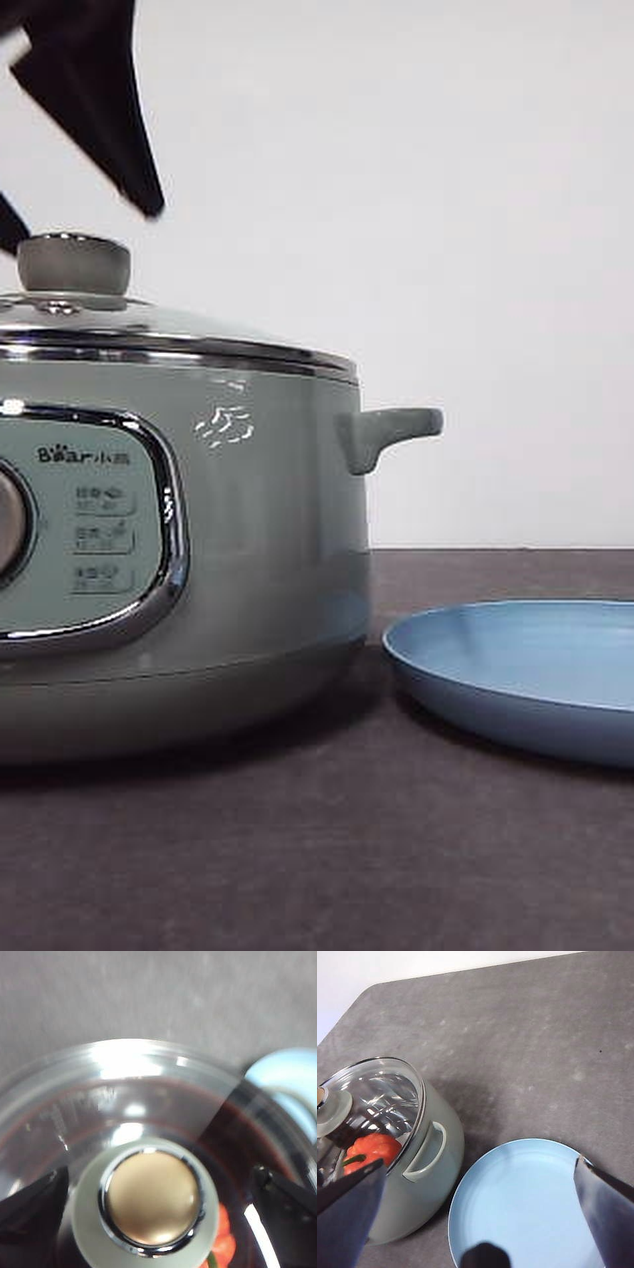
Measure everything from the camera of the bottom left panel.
From the camera, how far is the knob at x=152, y=1199, in centimeters? A rough figure will do.
approx. 13 cm
For this image, determine the depth of the spot at pixel x=37, y=1092. Use centimeters. A rough figure will do.
approx. 22 cm
I'd like the distance from the camera to the spot at pixel x=310, y=1255. Use centimeters. A rough figure will do.
approx. 9 cm
